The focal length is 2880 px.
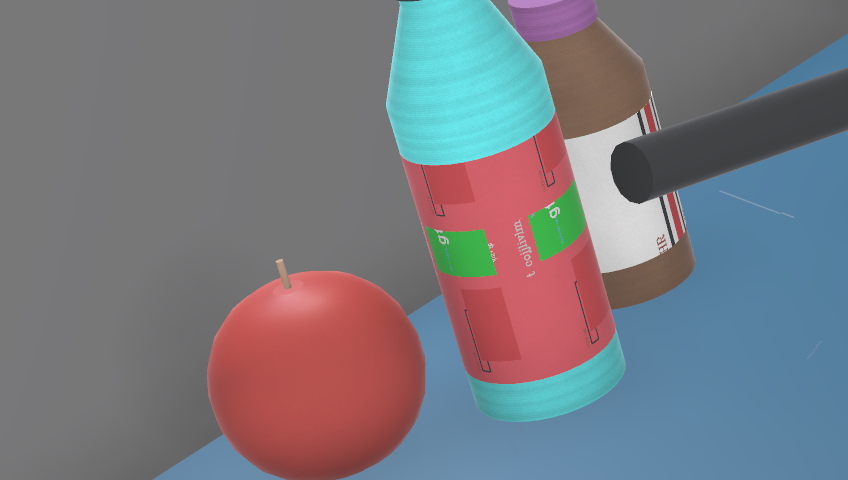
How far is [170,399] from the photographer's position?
3.352 feet

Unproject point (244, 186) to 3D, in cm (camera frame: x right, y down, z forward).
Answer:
(-6.4, -1.9, 103.0)

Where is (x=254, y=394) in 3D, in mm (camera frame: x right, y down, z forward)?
(-56, 51, 948)

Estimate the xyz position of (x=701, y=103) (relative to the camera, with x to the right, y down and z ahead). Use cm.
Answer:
(11.3, -5.6, 117.5)

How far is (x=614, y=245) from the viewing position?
3.388 ft

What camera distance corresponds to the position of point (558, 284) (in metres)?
0.964

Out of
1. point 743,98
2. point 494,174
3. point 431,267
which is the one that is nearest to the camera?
point 494,174

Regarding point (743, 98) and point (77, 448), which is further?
point (743, 98)

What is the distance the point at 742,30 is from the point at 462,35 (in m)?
0.275

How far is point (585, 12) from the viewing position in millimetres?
1014

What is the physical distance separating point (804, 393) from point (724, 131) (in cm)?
10.3

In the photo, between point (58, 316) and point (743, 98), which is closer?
point (58, 316)

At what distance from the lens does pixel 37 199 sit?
38.37 inches

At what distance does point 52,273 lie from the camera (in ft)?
3.223

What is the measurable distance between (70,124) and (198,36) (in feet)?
0.196

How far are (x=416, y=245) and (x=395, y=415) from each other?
0.462 feet

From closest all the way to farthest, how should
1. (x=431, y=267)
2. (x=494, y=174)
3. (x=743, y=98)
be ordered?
(x=494, y=174) < (x=431, y=267) < (x=743, y=98)

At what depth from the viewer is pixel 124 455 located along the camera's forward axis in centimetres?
101.2

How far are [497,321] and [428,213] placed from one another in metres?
0.043

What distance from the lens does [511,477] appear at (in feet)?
3.115

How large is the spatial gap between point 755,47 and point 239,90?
26.4cm

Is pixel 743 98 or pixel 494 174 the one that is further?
pixel 743 98

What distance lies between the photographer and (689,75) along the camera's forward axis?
1168 mm
